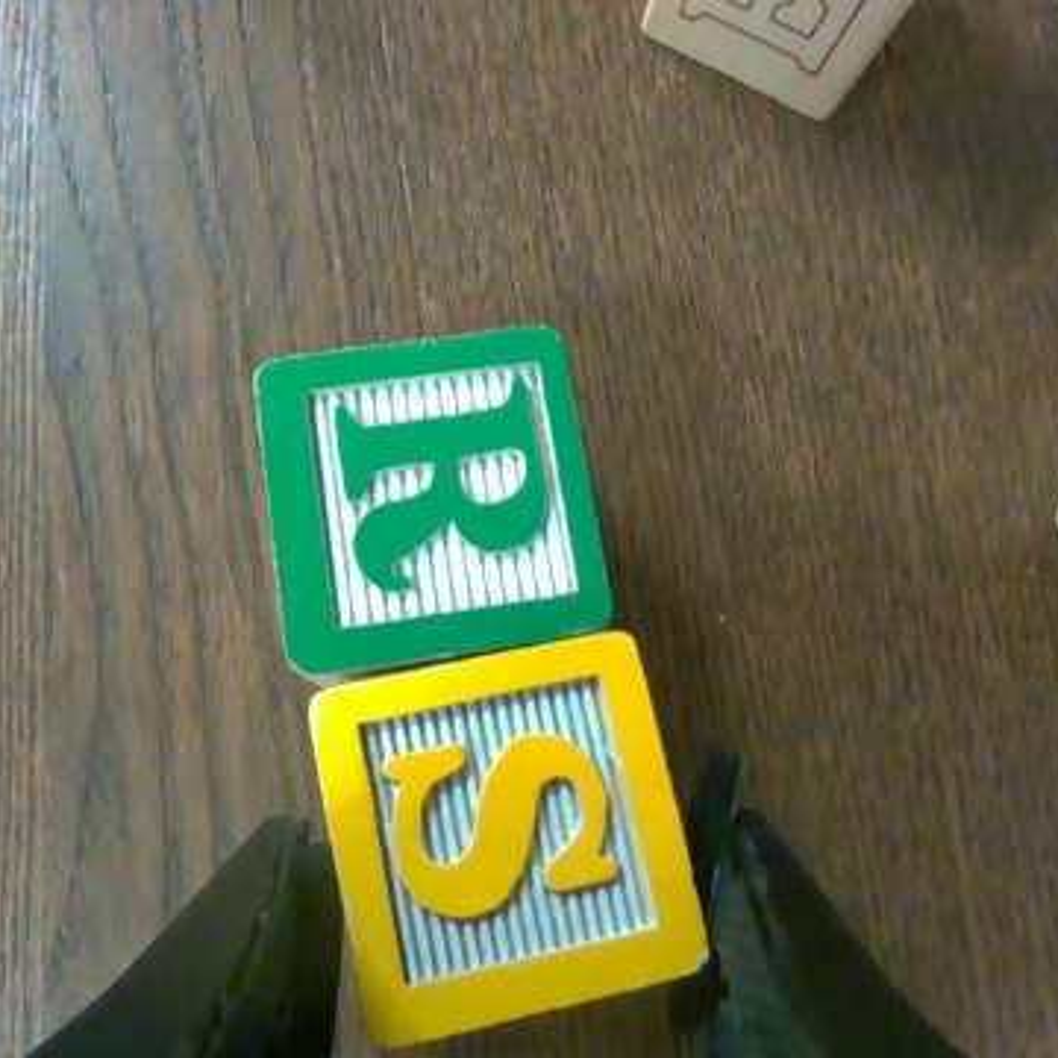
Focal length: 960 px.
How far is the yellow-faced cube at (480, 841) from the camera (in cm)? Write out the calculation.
Physical size ~ 3.0 cm
Endpoints: (340, 872), (673, 800)
Size in the image = sqrt((673 - 340)**2 + (872 - 800)**2) = 341 px
Distance = focal length * physical size / size in the image = 960 * 3.0 / 341 = 8.4 cm
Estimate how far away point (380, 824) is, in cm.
8.2
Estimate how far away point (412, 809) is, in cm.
8.2
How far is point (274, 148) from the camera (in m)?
0.129
